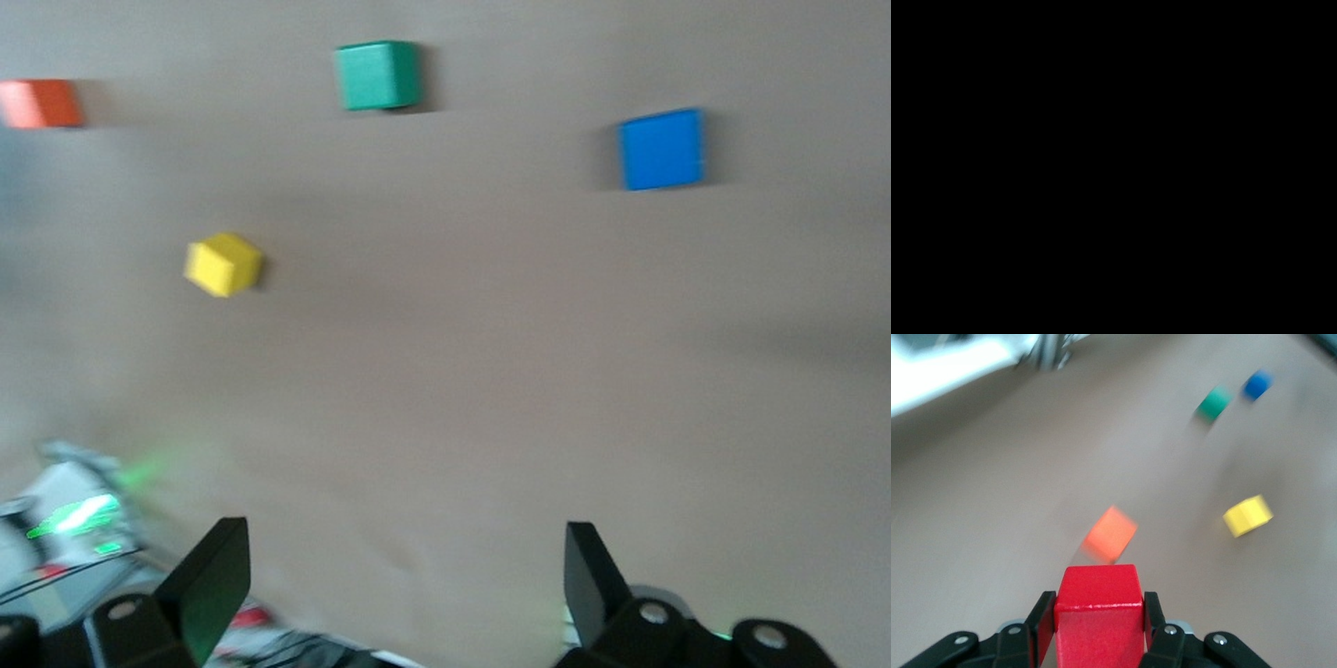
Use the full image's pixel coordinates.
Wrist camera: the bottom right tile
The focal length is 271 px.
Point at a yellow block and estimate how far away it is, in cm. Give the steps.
Location: (1247, 515)
Opposite edges: (1240, 502), (1254, 529)
Span in the image = sqrt((1254 - 1240)^2 + (529 - 502)^2) = 30 px
Physical span: about 5.2 cm
Distance from the camera = focal length * physical span / span in the image = 271 * 5.2 / 30 = 47.0 cm
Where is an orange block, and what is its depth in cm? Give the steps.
Location: (1110, 534)
Opposite edges: (1094, 525), (1125, 547)
Span in the image = sqrt((1125 - 1094)^2 + (547 - 525)^2) = 38 px
Physical span: about 5.1 cm
Distance from the camera = focal length * physical span / span in the image = 271 * 5.1 / 38 = 36.4 cm
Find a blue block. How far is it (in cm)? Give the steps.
Location: (1257, 384)
Opposite edges: (1249, 378), (1264, 393)
Span in the image = sqrt((1264 - 1249)^2 + (393 - 378)^2) = 21 px
Physical span: about 5.9 cm
Distance from the camera = focal length * physical span / span in the image = 271 * 5.9 / 21 = 76.1 cm
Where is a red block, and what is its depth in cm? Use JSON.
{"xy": [1099, 616], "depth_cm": 14.3}
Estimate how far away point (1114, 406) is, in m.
0.546
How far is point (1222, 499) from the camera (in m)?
0.538
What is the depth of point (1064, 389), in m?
0.516
